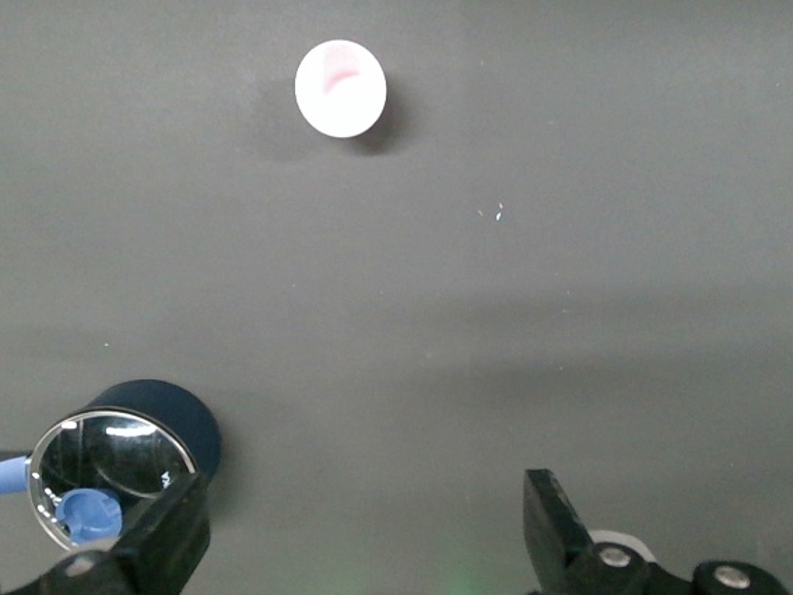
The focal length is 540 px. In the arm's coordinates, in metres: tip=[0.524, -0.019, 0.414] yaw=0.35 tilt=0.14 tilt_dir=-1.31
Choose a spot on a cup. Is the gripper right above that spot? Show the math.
Cup: pixel (340, 88)
Where the gripper would land: (396, 272)
Gap right in the image ≈ -0.049 m
Gap up in the image ≈ 0.182 m
Image right, in the arm's axes = (cos(yaw), sin(yaw)) = (cos(0.35), sin(0.35)) = (0.939, 0.343)
Image up, in the arm's axes = (-sin(yaw), cos(yaw)) = (-0.343, 0.939)
Move = gap right * image right + gap up * image up = -0.049 * (0.939, 0.343) + 0.182 * (-0.343, 0.939) = (-0.108, 0.154) m
Goal = tip + move = (0.524, -0.019) + (-0.108, 0.154) = (0.416, 0.135) m
Length of the move = sqrt((-0.108)^2 + 0.154^2) = 0.188 m
Lined up (within 0.02 m)? 0.188 >= 0.02, so no
